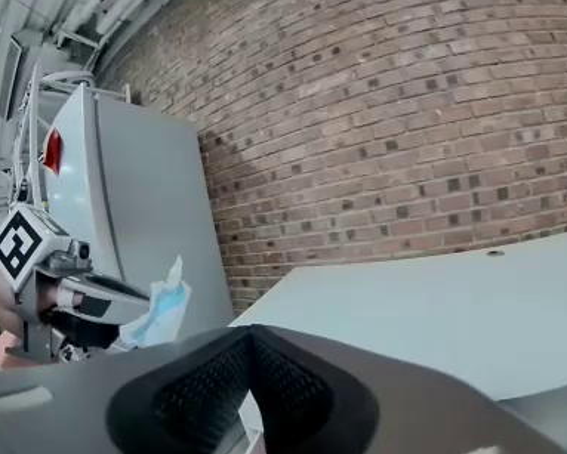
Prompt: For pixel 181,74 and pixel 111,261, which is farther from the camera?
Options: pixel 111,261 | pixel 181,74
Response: pixel 181,74

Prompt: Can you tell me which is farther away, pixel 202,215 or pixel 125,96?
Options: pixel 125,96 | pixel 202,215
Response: pixel 125,96

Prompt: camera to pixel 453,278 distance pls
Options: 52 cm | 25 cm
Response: 52 cm

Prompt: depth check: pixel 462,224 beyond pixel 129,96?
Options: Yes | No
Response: No

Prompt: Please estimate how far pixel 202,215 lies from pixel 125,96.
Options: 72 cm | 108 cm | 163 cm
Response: 108 cm

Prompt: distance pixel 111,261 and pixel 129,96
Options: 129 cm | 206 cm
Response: 129 cm

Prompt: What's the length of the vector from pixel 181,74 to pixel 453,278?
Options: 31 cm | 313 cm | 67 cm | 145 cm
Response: 145 cm

